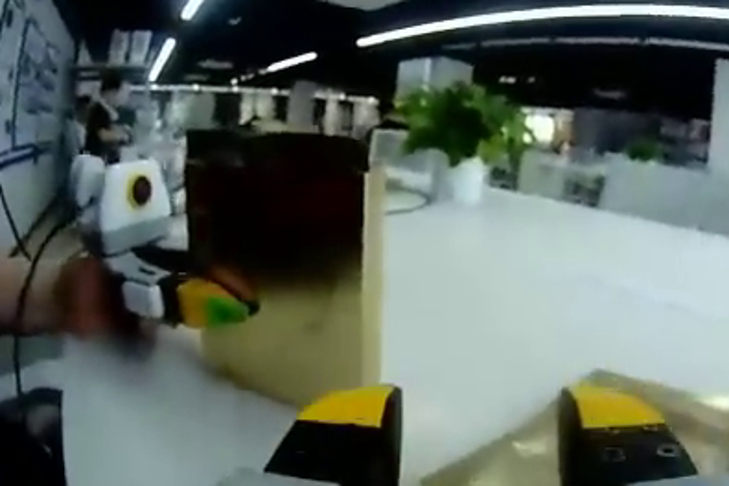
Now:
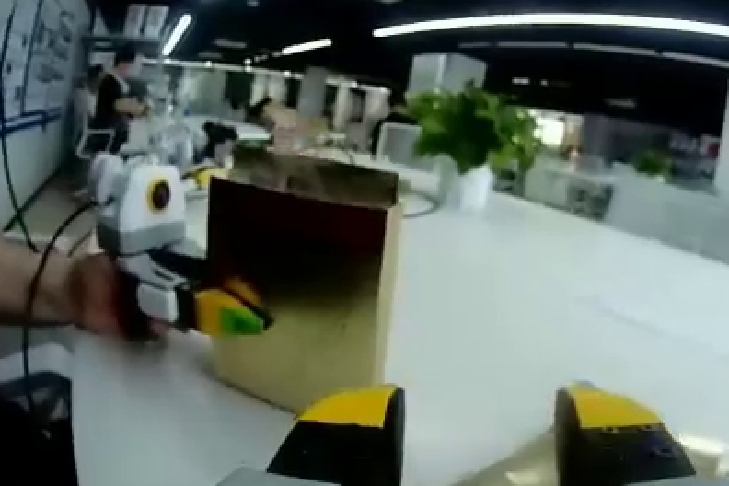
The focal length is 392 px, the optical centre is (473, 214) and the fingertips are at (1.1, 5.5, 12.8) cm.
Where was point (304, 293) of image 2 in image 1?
[289, 276]
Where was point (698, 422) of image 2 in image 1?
[713, 385]
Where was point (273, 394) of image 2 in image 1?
[265, 385]
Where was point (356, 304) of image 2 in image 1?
[341, 280]
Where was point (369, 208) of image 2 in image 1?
[343, 174]
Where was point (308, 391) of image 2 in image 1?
[301, 378]
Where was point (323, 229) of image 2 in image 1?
[299, 203]
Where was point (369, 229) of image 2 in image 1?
[347, 198]
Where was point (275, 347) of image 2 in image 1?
[262, 335]
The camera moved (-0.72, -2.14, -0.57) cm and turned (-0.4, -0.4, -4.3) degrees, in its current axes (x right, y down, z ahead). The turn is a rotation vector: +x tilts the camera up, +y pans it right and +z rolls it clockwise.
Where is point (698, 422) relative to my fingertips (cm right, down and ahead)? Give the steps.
Match in image 1: (713, 385)
Lens distortion: too large to triangulate
Depth by eye ~ 26.8 cm
Right of the camera ~ 20.0 cm
Down from the camera ~ 18.4 cm
Offset = (right, down, depth) - fingertips = (20.0, 18.4, 26.8) - (1.1, 5.5, 12.8) = (18.9, 12.9, 14.0) cm
Between the fingers? no
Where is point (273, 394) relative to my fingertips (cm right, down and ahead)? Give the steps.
Match in image 1: (265, 385)
Lens distortion: too large to triangulate
Depth by eye ~ 22.2 cm
Right of the camera ~ -13.7 cm
Down from the camera ~ 12.4 cm
Offset = (right, down, depth) - fingertips = (-13.7, 12.4, 22.2) - (1.1, 5.5, 12.8) = (-14.8, 6.9, 9.4) cm
Between the fingers? no
